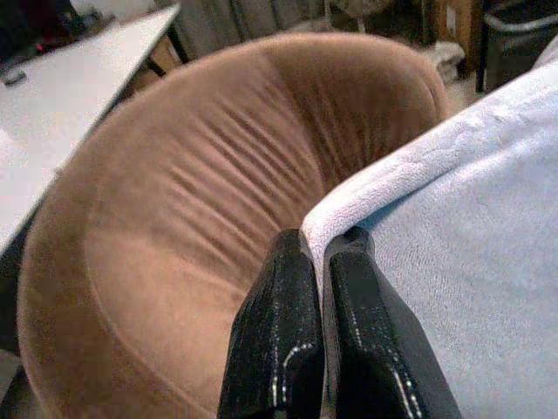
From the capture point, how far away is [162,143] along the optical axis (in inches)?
22.10

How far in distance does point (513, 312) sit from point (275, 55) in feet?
2.263

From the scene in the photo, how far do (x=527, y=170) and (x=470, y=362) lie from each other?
0.059 meters

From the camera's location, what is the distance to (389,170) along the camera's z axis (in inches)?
3.79

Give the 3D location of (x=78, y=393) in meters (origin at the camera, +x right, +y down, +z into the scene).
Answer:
(-0.187, 0.172, 0.331)

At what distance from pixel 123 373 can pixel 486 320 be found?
0.332m

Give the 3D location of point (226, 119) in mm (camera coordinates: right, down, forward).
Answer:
(-96, -160, 636)

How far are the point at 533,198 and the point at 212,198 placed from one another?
1.649 feet

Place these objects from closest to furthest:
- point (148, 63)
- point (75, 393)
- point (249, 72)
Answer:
point (75, 393) < point (249, 72) < point (148, 63)

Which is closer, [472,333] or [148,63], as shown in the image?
[472,333]

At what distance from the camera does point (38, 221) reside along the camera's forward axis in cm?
46.4

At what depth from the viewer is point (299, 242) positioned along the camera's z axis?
0.083m

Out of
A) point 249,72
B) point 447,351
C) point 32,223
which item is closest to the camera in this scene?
point 447,351

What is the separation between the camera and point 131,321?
369mm

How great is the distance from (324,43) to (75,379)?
67.6cm

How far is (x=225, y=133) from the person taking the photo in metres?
0.627

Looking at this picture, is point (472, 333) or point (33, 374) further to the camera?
point (33, 374)

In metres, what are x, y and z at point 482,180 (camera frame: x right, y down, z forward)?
(0.059, -0.008, 0.103)

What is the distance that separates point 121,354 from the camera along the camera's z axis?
343 mm

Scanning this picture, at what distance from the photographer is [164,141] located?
56.5 centimetres

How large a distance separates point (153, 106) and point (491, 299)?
23.44 inches

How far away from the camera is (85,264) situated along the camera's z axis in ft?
1.350

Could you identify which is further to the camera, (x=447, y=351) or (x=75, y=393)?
(x=75, y=393)
